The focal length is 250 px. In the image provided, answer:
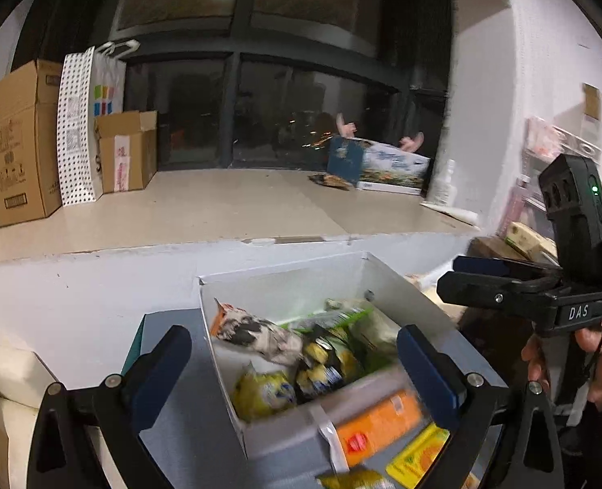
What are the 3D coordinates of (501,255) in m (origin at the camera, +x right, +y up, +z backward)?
(0.573, -0.025, -0.539)

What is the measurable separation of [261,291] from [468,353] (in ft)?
1.35

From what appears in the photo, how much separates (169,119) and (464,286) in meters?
0.91

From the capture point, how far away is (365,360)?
28.0cm

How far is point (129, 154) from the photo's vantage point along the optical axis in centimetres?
49.2

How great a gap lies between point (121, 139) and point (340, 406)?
2.280ft

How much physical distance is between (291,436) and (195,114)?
0.90m

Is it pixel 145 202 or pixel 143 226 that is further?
pixel 145 202

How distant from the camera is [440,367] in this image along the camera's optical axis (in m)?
0.07

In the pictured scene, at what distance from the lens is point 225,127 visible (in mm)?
763

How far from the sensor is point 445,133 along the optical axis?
2.450 ft

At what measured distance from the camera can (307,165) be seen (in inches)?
37.55

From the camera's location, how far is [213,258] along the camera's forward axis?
0.37 metres

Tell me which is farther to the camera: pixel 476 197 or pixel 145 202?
pixel 476 197

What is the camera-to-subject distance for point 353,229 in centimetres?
48.2

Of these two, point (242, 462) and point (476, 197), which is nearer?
point (242, 462)

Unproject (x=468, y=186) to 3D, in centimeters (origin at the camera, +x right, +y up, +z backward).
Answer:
(57.3, 20.3, -69.4)
